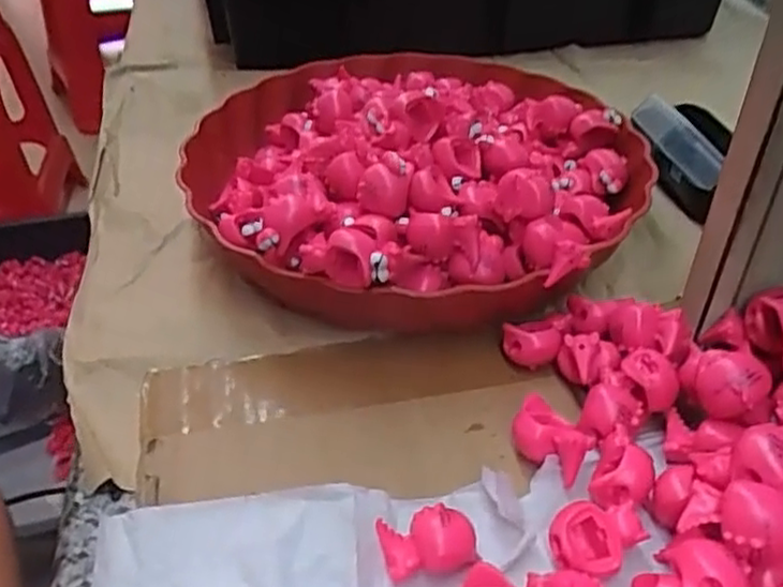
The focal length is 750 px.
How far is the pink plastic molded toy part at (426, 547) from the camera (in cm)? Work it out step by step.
Edges: (382, 554), (474, 528)
Real size ≈ 3.2 cm
Apparent size = sqrt((474 - 382)^2 + (554 - 528)^2) = 96 px
Depth = focal length * real size / apparent size = 750 * 3.2 / 96 = 25.0 cm
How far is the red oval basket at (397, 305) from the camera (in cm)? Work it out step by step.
Edges: (177, 177), (658, 177)
Real size ≈ 25.5 cm
Apparent size = 658 - 177 = 481 px
Depth = focal length * real size / apparent size = 750 * 25.5 / 481 = 39.8 cm
